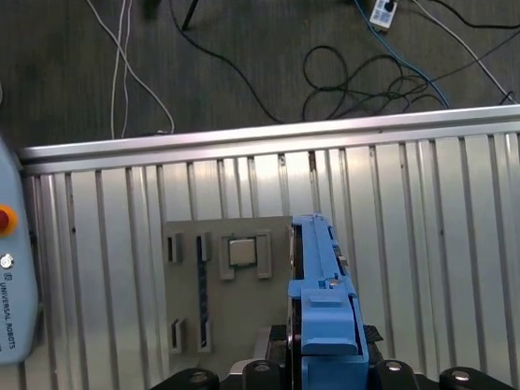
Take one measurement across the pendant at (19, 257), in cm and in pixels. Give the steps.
Actual span ≈ 24.4 cm
Edges: (19, 162), (19, 363)
Span in the image = 363 - 162 = 201 px
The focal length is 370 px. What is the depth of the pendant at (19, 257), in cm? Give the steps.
Depth = focal length × actual span / span in the image = 370 × 24.4 / 201 = 44.9 cm
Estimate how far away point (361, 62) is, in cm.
134.4
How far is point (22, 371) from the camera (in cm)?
47.7
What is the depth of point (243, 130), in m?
0.485
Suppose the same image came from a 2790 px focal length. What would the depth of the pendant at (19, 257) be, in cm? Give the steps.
Depth = focal length × actual span / span in the image = 2790 × 24.4 / 201 = 338.7 cm
